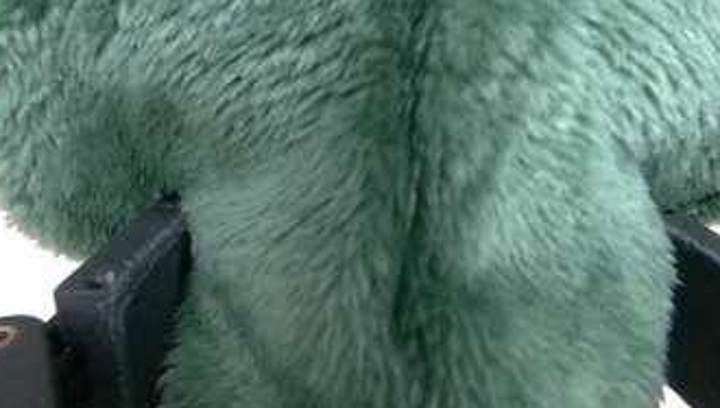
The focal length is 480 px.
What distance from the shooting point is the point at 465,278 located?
0.074 m

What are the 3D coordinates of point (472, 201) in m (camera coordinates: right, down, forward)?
(0.018, 0.000, 0.074)

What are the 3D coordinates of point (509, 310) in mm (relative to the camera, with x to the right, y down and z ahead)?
(23, 16, 73)

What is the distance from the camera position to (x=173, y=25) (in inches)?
3.21

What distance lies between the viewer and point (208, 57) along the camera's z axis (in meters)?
0.081

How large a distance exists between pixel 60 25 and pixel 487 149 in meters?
0.079

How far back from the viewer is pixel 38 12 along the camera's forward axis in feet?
0.276

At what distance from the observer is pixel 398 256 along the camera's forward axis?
7.6 cm

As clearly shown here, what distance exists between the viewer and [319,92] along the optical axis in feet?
0.257

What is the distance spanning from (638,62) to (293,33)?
2.30 inches

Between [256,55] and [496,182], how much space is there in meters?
0.045

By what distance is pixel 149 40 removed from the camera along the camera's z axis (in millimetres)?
83

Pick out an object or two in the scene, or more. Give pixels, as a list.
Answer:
- toy [415, 197]

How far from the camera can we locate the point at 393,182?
0.249 ft

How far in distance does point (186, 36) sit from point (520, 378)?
0.078 metres
